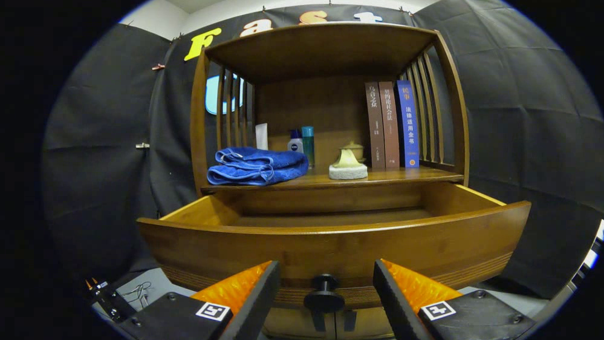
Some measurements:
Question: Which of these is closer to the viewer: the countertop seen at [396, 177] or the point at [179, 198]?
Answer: The countertop seen at [396, 177] is nearer.

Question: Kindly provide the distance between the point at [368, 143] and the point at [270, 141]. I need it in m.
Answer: About 0.342 meters apart.

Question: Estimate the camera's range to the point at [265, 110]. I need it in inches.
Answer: 27.4 inches, roughly.

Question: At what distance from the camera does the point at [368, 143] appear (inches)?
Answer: Roughly 25.0 inches from the viewpoint.

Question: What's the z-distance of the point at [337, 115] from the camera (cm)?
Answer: Around 65.1 centimeters.

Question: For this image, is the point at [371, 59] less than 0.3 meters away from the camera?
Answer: No

